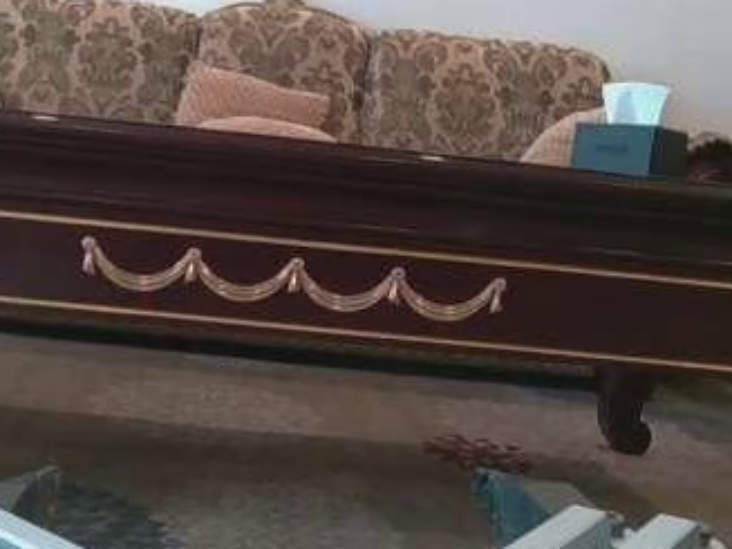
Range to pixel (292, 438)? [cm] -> 160.9 cm
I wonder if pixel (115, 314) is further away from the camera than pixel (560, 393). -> no
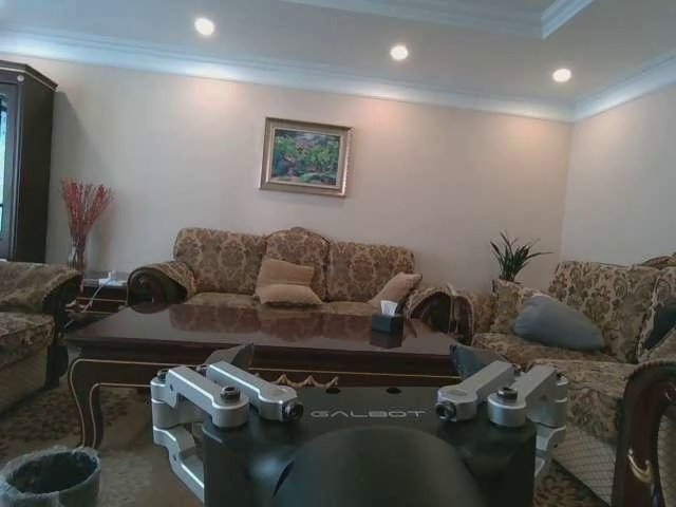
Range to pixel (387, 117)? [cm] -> 391.4 cm
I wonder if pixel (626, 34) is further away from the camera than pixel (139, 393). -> yes
